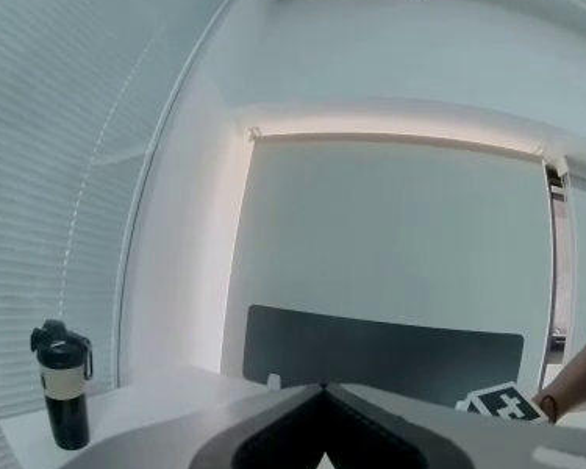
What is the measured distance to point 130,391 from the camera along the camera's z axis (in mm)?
478

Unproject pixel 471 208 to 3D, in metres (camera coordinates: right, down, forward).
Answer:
(0.657, -0.120, 0.739)

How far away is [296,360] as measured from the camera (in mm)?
598

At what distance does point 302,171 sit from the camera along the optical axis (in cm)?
98.0

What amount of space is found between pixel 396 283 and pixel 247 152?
0.85m

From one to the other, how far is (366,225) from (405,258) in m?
0.19

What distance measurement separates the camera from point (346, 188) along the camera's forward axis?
0.90 meters

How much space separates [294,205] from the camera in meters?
0.95

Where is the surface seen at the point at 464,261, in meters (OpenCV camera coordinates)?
(0.606, 0.080, 0.698)

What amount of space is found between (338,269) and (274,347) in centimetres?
35.8

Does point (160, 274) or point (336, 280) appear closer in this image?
point (160, 274)

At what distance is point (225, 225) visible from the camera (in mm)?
997

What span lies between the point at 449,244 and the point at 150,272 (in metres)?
0.99

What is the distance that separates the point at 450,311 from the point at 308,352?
0.52 metres

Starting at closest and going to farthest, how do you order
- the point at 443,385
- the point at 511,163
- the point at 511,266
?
the point at 443,385, the point at 511,266, the point at 511,163

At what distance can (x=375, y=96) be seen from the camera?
792 mm

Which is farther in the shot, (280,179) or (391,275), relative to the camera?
(280,179)

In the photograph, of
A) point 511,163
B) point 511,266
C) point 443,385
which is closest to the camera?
point 443,385

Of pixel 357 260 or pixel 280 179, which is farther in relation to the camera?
pixel 280 179

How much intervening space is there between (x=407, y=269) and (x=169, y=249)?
0.80m

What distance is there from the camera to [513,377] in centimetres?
38.7

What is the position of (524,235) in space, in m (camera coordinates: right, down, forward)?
(0.867, -0.033, 0.649)

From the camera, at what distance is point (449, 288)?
2.270 ft
